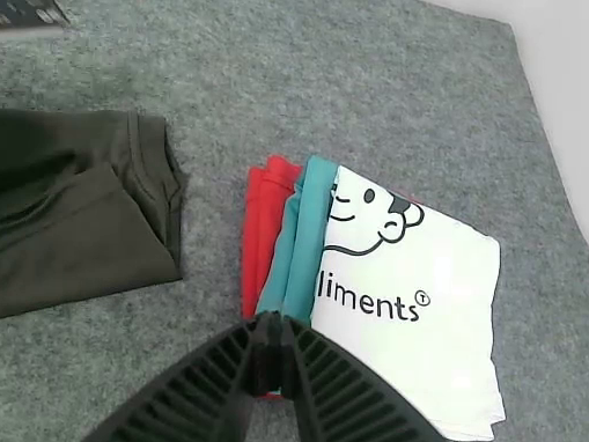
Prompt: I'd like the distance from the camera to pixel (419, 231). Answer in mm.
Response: 390 millimeters

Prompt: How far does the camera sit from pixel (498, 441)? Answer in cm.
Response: 38.4 centimeters

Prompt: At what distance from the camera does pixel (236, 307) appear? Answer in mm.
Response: 354 millimeters

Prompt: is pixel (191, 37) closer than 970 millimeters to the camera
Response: yes

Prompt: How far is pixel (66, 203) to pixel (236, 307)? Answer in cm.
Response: 12.8 centimeters

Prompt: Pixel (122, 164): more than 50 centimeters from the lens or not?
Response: no

